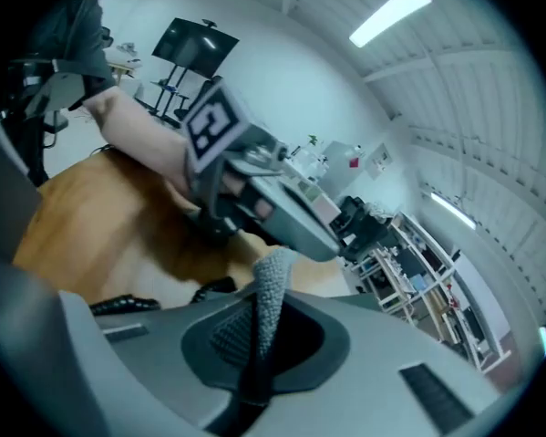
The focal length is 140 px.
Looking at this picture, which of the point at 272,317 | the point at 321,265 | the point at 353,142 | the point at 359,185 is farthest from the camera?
the point at 359,185

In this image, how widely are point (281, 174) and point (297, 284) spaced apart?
0.180m

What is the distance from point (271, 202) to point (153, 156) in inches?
6.18

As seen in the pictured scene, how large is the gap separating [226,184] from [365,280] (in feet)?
12.588

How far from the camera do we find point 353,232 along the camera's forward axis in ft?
5.432

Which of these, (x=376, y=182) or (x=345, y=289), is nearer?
(x=345, y=289)

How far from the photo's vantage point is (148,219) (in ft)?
0.399

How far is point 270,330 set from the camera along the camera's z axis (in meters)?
0.079

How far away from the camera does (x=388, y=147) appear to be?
80.41 inches

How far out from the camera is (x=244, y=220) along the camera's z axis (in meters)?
0.160

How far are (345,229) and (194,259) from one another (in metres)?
1.961

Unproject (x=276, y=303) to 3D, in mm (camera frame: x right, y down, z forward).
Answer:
(3, 56, 82)

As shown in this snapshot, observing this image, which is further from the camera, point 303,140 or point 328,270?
point 303,140

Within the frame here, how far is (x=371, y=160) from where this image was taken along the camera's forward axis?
86.57 inches

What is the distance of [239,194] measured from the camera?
12.2 centimetres

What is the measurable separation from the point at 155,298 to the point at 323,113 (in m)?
2.646

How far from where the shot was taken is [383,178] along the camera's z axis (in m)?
2.396

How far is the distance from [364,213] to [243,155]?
1892 mm

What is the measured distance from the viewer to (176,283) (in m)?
0.104

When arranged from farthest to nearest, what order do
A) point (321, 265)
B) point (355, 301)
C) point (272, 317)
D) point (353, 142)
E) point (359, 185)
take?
point (359, 185)
point (353, 142)
point (321, 265)
point (355, 301)
point (272, 317)

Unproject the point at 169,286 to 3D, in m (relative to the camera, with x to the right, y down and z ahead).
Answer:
(-0.092, 0.061, 0.098)

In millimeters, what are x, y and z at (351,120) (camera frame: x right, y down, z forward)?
(1338, -1657, 1866)

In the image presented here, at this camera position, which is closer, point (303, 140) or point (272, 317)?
point (272, 317)
